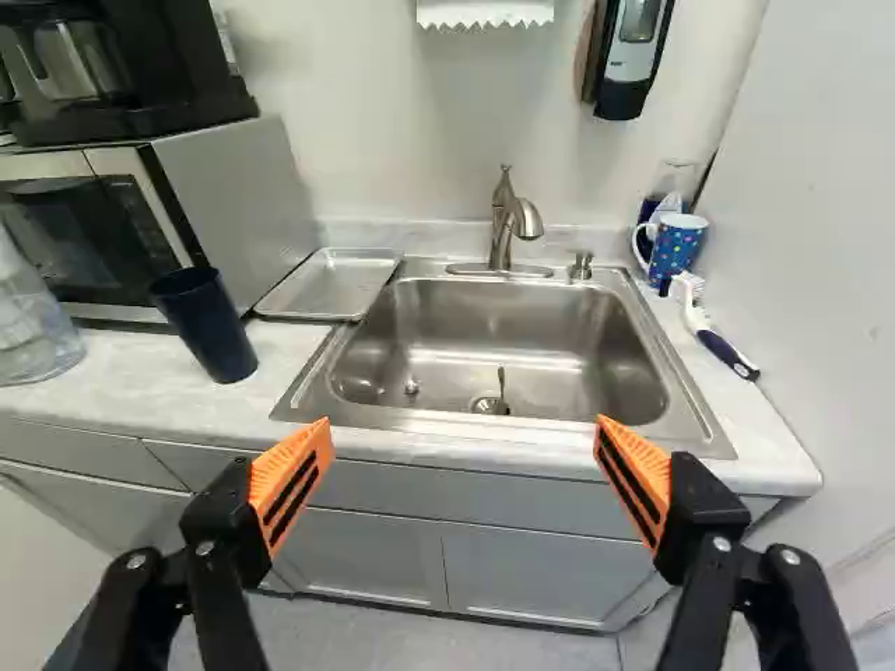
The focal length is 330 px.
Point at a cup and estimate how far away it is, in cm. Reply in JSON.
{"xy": [190, 297], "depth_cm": 40.1}
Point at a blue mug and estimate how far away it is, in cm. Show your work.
Location: (678, 234)
Edge pixels: (660, 217), (686, 269)
Size in the image = √((686 - 660)² + (269 - 217)²) = 58 px
Actual size ≈ 11.4 cm
Depth = focal length × actual size / size in the image = 330 × 11.4 / 58 = 64.9 cm
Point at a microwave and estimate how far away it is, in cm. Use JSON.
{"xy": [106, 217], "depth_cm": 45.4}
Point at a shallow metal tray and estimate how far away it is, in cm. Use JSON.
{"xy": [333, 287], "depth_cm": 72.0}
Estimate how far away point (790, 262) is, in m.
0.428
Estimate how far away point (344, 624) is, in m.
0.847
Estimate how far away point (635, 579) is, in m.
0.562
